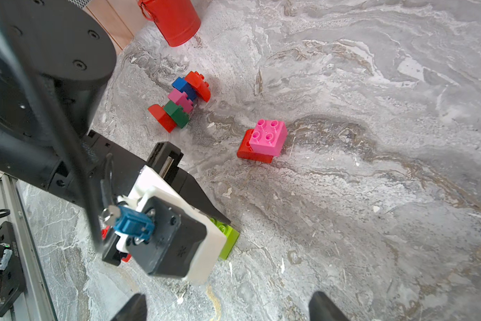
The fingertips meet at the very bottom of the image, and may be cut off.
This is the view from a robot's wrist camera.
Relative to my fingers, the pink brick near [266, 140] is on my right.
The distance between the lens and the pink brick near [266, 140] is 25.5 centimeters.
